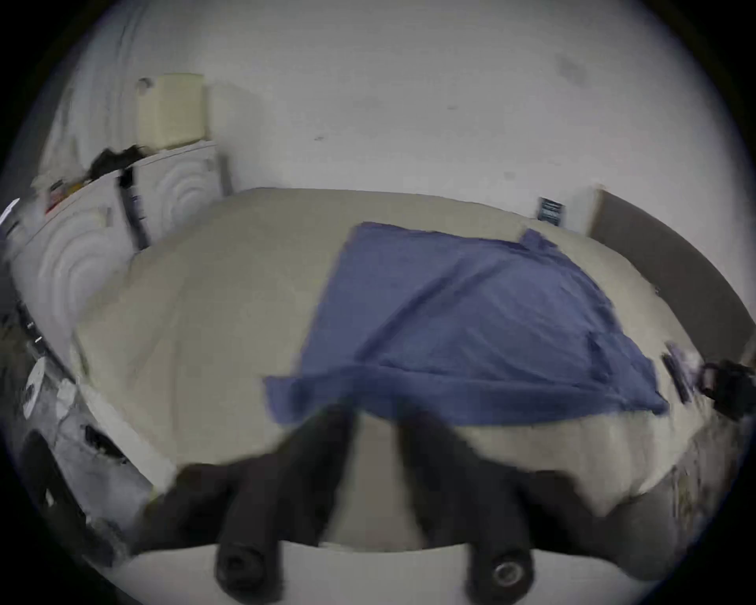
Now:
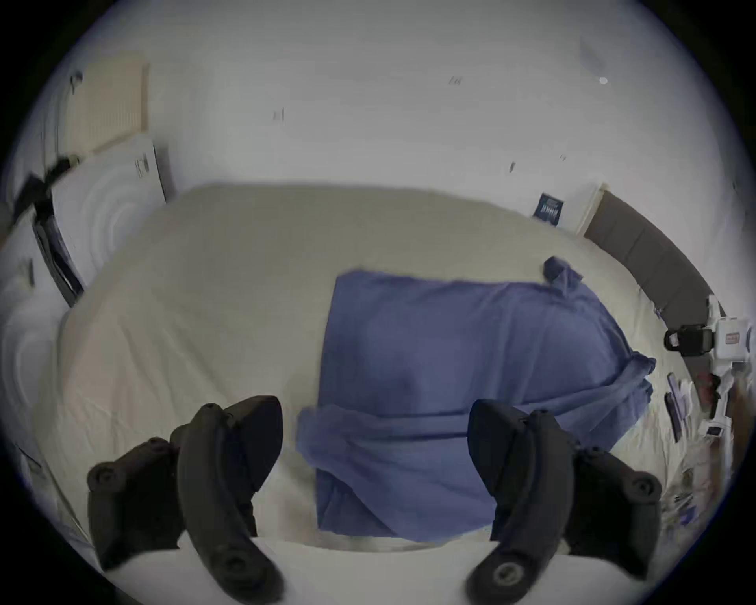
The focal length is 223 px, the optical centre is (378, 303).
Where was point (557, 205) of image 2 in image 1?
[556, 208]
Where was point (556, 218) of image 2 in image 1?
[556, 219]
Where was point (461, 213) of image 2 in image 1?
[460, 208]
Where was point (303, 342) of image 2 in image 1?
[330, 248]
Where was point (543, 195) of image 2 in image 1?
[541, 199]
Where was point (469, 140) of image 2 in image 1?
[470, 154]
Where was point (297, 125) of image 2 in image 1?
[335, 143]
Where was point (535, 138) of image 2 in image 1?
[528, 149]
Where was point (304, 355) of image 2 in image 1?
[329, 252]
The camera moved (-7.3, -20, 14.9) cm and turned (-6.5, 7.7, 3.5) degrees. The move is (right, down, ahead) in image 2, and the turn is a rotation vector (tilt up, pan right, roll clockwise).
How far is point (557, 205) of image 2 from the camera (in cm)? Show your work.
Match in image 1: (556, 208)
Lens distortion: too large to triangulate
Depth ≈ 83.2 cm
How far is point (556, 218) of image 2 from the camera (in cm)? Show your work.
Match in image 1: (556, 219)
Lens distortion: too large to triangulate
Depth ≈ 88.0 cm
